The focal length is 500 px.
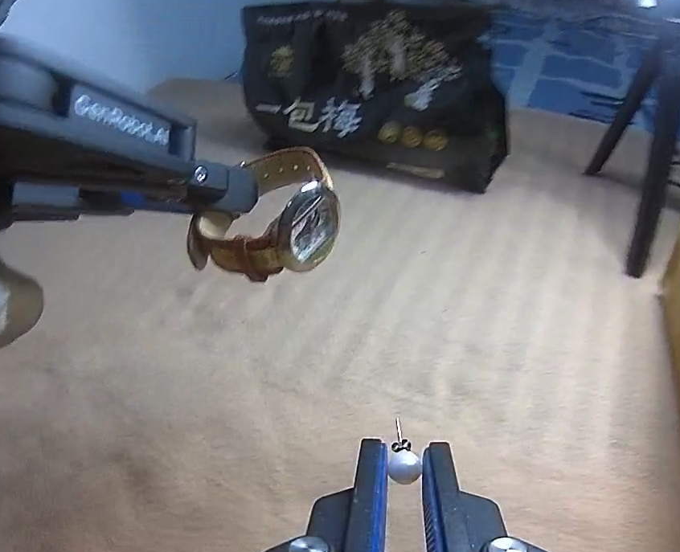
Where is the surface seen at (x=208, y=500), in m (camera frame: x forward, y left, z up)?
(0.211, 0.064, -0.103)

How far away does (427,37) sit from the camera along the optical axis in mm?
327

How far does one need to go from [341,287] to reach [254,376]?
0.265 ft

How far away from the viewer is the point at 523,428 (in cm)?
21.7

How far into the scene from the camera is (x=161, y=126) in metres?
0.117

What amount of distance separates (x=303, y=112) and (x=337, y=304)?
0.661 feet

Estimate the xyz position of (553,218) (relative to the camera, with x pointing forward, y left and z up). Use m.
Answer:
(0.341, -0.156, 0.045)

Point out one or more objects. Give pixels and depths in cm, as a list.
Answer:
- smooth pearl earring (404, 467): 11.7 cm

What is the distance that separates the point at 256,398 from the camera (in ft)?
0.830

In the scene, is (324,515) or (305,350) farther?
(305,350)

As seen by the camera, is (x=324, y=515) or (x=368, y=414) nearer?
(x=324, y=515)

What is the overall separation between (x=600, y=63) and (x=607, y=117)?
250mm

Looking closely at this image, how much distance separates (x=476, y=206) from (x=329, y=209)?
0.214 meters

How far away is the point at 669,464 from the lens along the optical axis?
18.5 centimetres

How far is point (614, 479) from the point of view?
187mm

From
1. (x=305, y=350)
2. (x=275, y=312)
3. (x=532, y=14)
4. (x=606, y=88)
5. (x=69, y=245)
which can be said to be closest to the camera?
(x=305, y=350)

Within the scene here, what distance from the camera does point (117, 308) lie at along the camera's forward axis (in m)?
0.322

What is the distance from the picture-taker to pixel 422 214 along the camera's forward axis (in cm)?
35.8
